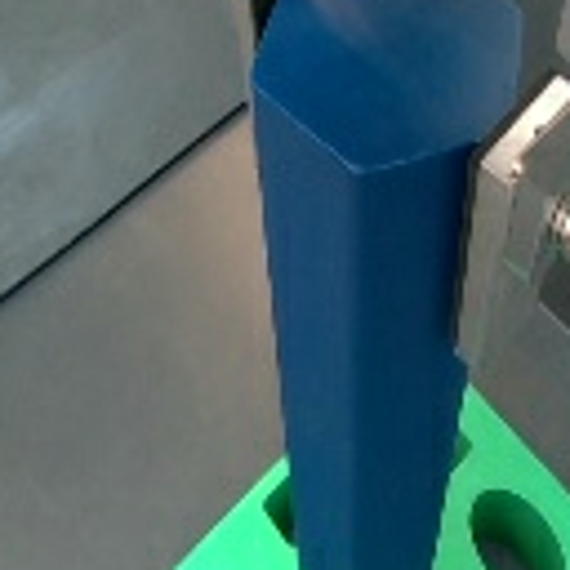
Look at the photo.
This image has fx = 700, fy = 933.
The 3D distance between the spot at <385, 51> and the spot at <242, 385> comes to 35 centimetres.
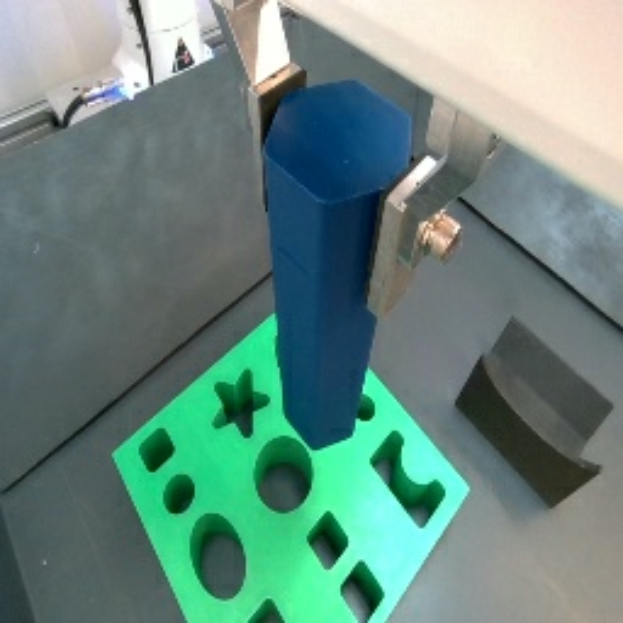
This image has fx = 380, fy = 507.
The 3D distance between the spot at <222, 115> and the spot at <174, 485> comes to 32 centimetres.
